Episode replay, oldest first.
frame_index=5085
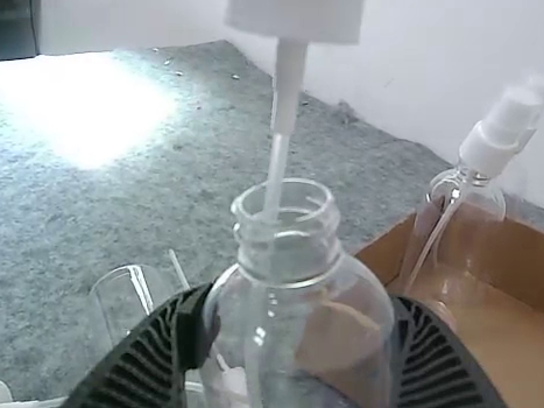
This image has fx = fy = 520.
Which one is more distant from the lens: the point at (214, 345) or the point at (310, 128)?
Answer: The point at (310, 128).
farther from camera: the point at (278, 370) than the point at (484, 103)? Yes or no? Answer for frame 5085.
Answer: No.
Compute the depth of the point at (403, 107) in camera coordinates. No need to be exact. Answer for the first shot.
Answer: Around 59 centimeters.
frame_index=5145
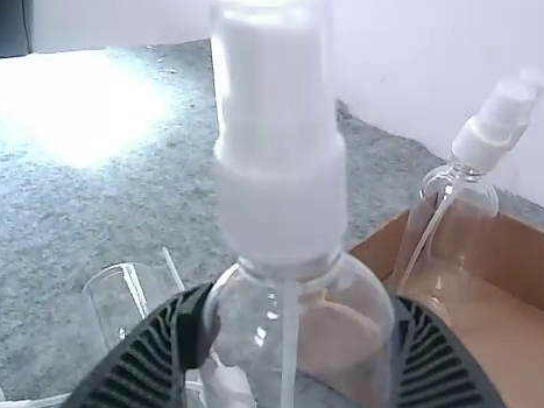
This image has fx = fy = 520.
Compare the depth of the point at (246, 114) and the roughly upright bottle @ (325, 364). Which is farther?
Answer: The roughly upright bottle @ (325, 364).
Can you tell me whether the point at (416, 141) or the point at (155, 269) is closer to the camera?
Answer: The point at (155, 269).
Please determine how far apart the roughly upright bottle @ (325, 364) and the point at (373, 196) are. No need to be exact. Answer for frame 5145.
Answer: Around 38 centimeters.
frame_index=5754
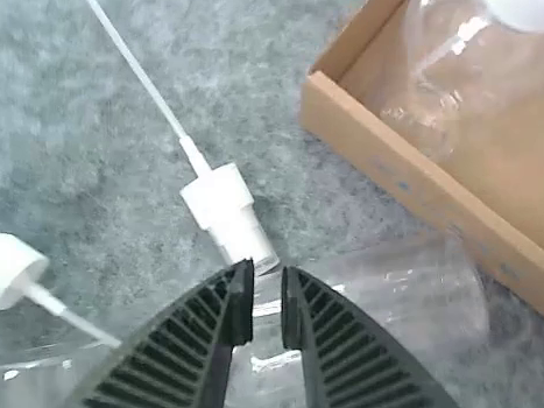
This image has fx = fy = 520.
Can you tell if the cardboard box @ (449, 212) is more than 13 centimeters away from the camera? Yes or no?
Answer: Yes.
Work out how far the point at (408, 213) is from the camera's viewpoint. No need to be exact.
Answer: Around 21 centimeters.
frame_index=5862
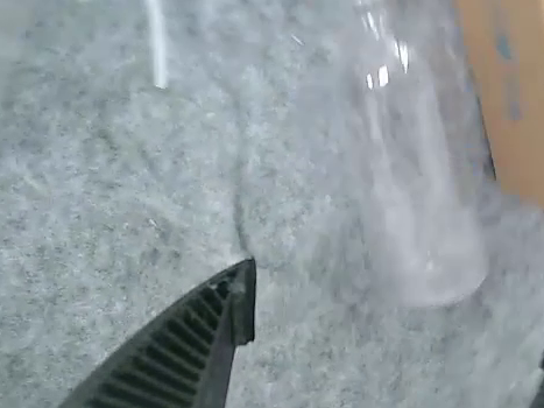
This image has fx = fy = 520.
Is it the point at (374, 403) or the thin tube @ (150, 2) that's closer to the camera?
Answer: The thin tube @ (150, 2).
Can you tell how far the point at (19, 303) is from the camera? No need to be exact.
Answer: Around 21 centimeters.
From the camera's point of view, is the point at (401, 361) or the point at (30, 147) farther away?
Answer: The point at (401, 361).
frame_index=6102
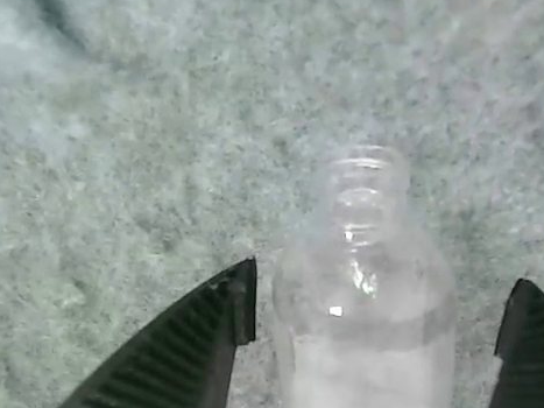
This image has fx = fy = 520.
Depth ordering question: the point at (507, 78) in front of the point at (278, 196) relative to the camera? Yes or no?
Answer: Yes.
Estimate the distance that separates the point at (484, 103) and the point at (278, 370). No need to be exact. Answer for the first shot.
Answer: Around 48 centimeters.
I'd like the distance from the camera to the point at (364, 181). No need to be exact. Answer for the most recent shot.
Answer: Around 14 centimeters.
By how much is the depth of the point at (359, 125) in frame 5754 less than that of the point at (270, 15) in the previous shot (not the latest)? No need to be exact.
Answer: 4 centimeters.
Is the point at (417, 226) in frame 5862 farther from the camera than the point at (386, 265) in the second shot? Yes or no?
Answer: No.
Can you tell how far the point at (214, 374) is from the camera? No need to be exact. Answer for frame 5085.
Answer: Around 12 centimeters.
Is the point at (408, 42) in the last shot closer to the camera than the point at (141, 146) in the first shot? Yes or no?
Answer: Yes.
